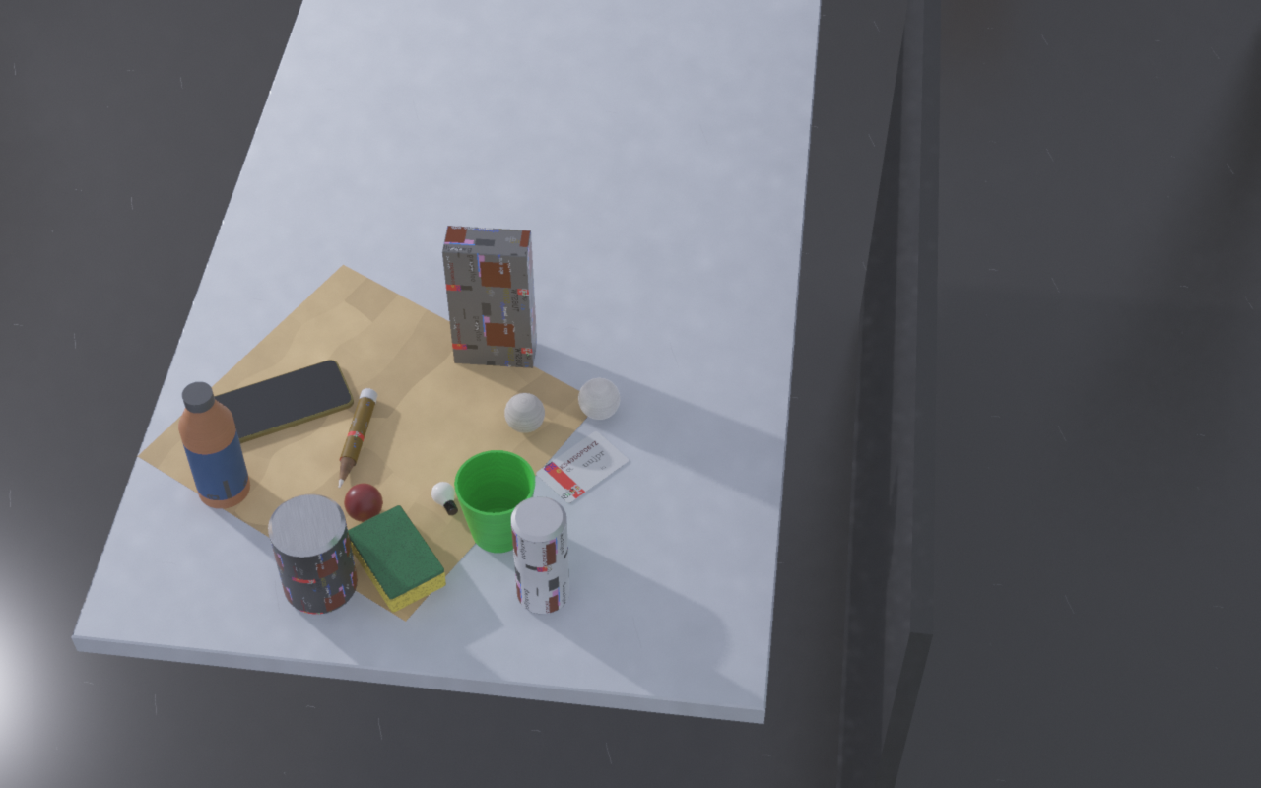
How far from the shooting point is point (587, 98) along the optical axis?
228.4 centimetres

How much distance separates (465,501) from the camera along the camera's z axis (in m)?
1.826

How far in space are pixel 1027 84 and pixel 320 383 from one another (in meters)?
1.760

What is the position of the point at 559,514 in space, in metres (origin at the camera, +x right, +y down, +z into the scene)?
(-0.068, 0.114, 1.711)

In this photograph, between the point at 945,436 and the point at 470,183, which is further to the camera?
the point at 945,436

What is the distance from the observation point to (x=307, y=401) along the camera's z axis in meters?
1.958

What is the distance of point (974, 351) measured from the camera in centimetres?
286.4

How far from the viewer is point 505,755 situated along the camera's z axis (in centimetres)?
241.1

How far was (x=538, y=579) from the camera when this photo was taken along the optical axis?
5.725 feet

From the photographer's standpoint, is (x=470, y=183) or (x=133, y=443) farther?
(x=133, y=443)

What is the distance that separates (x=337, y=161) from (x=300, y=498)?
601 millimetres

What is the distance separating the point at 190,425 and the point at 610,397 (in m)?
0.437

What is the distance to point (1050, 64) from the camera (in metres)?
3.303

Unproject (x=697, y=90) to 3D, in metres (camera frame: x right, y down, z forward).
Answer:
(0.086, -0.386, 2.294)

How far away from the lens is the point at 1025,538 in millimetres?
2637

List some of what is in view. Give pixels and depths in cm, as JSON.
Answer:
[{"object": "box", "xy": [491, 295], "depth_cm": 191.1}, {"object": "bulb", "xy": [445, 496], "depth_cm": 186.3}]

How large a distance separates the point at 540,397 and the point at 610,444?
3.98 inches

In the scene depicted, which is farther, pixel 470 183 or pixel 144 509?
pixel 470 183
